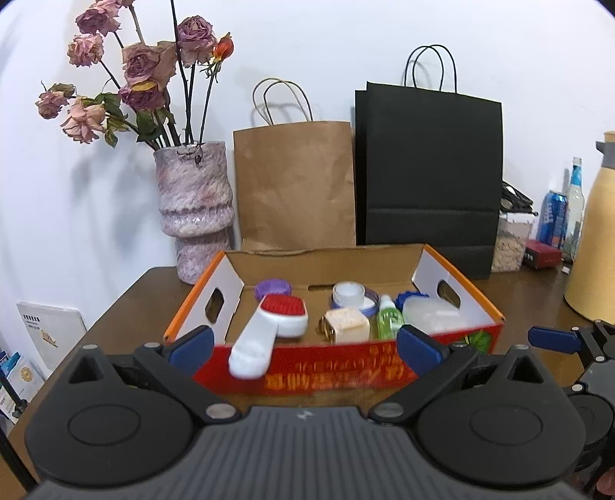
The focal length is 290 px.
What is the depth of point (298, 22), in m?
0.403
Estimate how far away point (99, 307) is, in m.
0.637
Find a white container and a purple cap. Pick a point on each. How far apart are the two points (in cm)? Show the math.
White container: at (515, 226), depth: about 43.6 cm
Purple cap: at (274, 285), depth: about 42.3 cm
Gap in the image plane: about 45.5 cm
Depth gap = 43.6 - 42.3 = 1.3 cm
Total distance = sqrt(gap in the image plane^2 + depth gap^2) = sqrt(45.5^2 + 1.3^2) = 45.5 cm
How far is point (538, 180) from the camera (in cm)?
50.7
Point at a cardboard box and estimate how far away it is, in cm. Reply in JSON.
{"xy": [304, 365], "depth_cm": 23.3}
